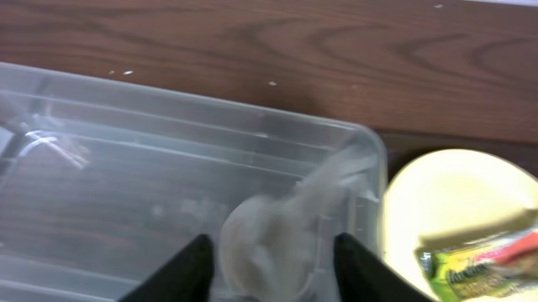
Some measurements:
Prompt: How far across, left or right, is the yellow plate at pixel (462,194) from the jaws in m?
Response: 0.189 right

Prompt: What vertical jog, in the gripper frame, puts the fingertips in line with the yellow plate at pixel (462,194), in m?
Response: 0.083 down

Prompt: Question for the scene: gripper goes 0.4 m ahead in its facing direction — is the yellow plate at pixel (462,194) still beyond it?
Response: Nope.

